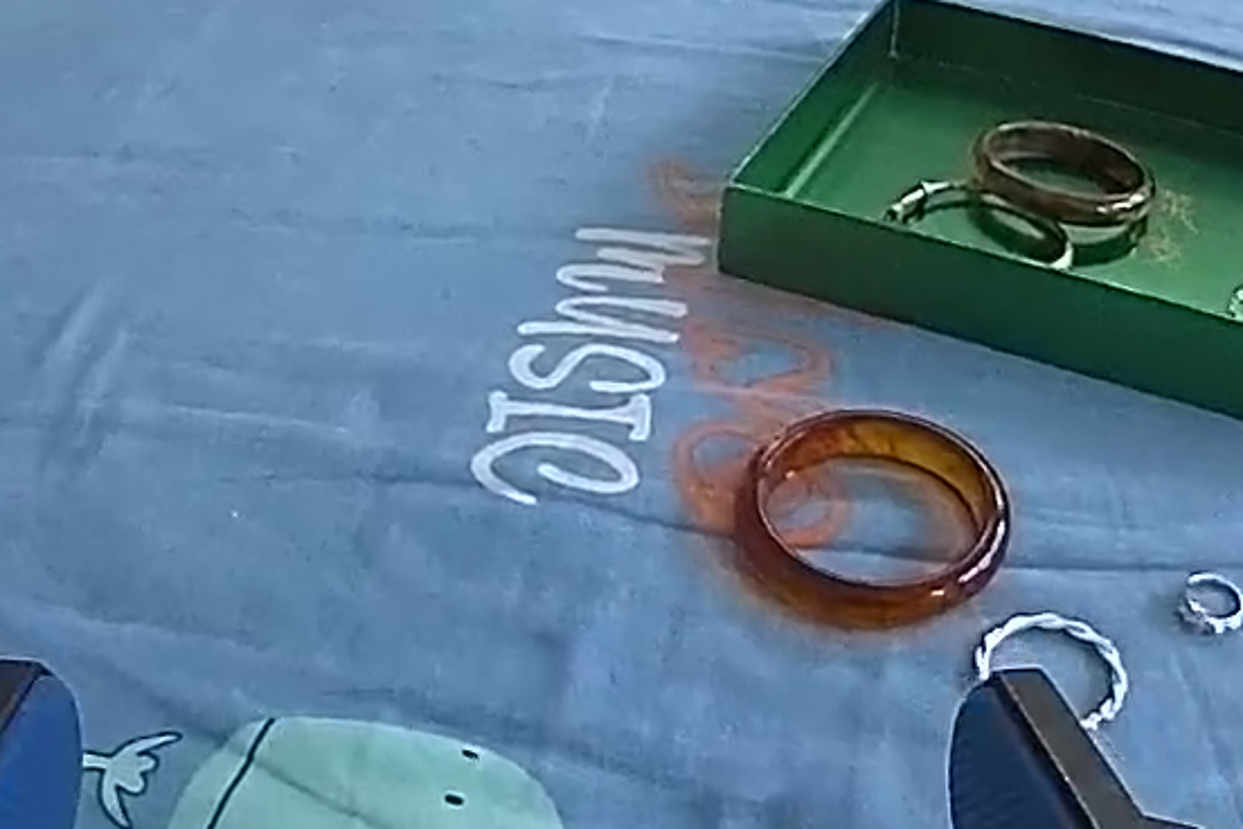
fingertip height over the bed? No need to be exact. approximately 17 cm
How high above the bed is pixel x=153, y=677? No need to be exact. approximately 0 cm
